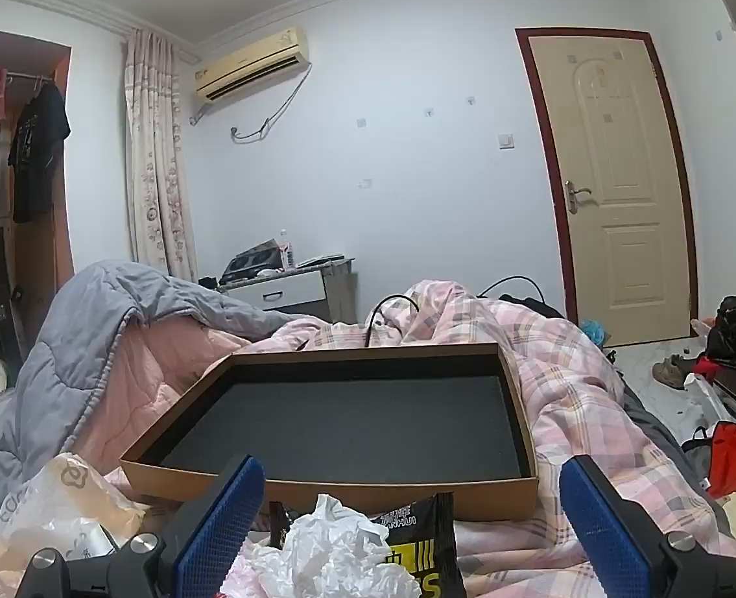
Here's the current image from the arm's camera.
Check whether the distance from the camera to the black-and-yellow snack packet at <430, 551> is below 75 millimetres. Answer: no
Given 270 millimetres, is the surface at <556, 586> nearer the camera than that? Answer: yes
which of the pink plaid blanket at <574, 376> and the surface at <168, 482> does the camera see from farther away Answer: the pink plaid blanket at <574, 376>
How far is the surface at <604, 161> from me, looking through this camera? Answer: approximately 1907 millimetres
